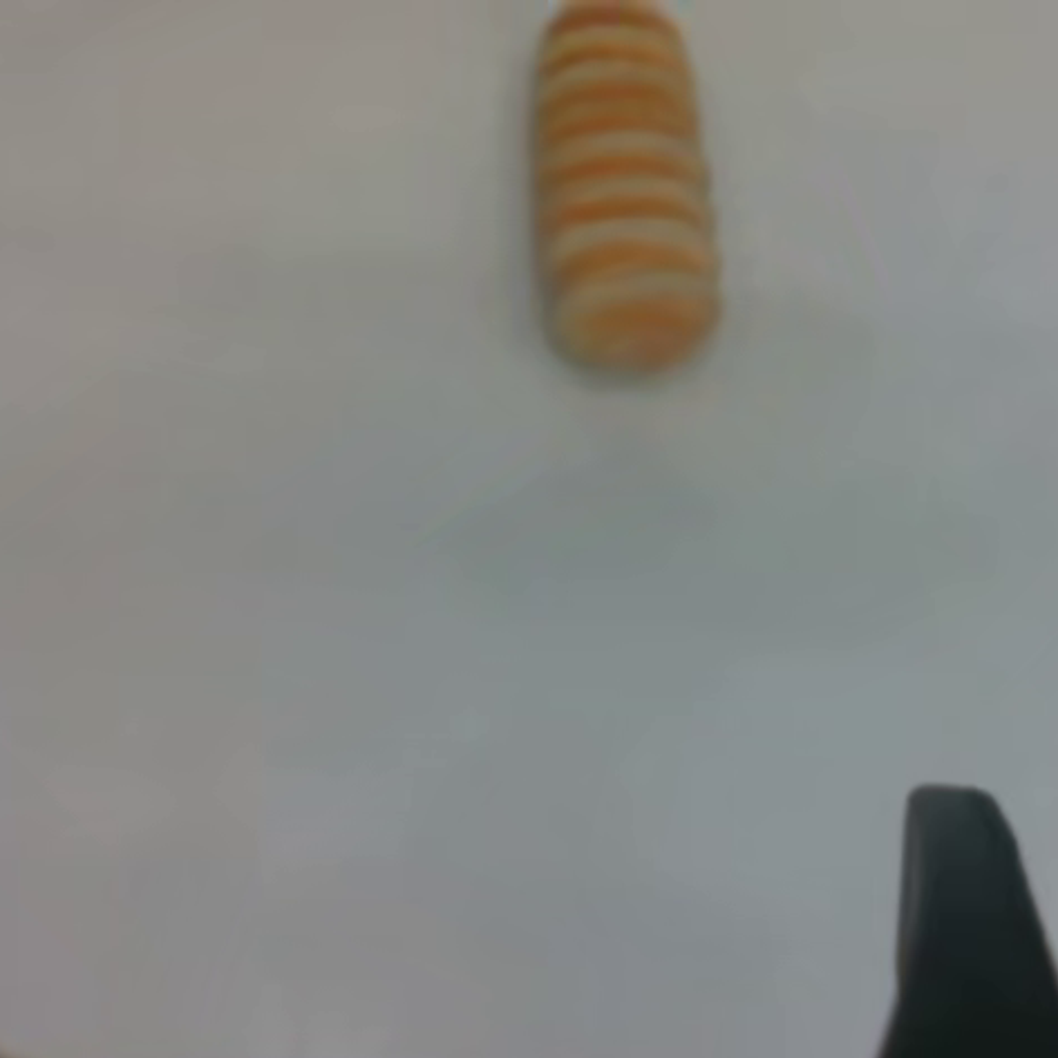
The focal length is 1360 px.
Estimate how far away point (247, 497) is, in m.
0.440
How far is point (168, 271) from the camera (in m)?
0.466
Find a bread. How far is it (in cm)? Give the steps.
Pixel: (620, 184)
Opposite edges: (533, 194), (707, 176)
Size in pixels = √((707 − 533)² + (194 − 176)²) = 175 px
Real size ≈ 6.1 cm
Distance from the camera = focal length × real size / size in pixels = 1360 × 6.1 / 175 = 47.4 cm
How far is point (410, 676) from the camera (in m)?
0.426
